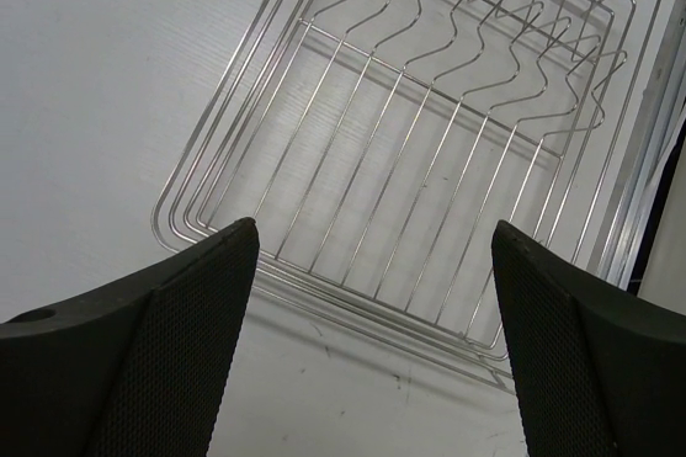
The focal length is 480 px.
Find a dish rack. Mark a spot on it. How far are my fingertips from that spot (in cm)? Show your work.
Where the fingertips would meet: at (374, 231), depth ≈ 14.9 cm
Dish rack: at (436, 78), depth ≈ 46.3 cm
Forward = object depth − fingertip depth = 46.3 − 14.9 = 31.4 cm
Right of the fingertips ≈ 4.7 cm
Down from the fingertips ≈ -11.2 cm
Distance = √(forward² + right² + down²) = √(31.4² + 4.7² + (-11.2)²) = 33.7 cm
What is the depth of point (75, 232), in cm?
38.5
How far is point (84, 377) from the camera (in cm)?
6.6
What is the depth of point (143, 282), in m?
0.09
